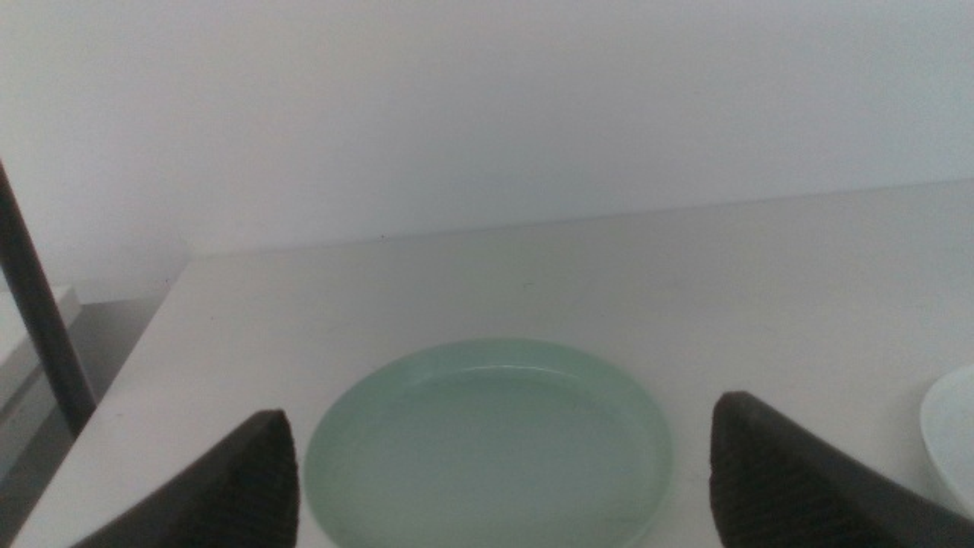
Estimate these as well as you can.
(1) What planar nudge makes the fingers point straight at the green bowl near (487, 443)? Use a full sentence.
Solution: To center the green bowl near (487, 443) on the tool axis, the gripper moves 0.2 inches left and 6.1 inches down.
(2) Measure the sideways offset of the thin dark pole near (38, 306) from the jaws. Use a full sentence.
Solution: To be in line with the thin dark pole near (38, 306), the fingertips should slide 10.5 inches left.
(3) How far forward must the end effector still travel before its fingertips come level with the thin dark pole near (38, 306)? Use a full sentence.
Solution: The remaining forward travel before the fingers are even with the thin dark pole near (38, 306) is 10.8 inches.
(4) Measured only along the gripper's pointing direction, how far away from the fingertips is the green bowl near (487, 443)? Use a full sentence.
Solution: Along the tool axis, the green bowl near (487, 443) sits beyond the tool tip by 8.5 inches.
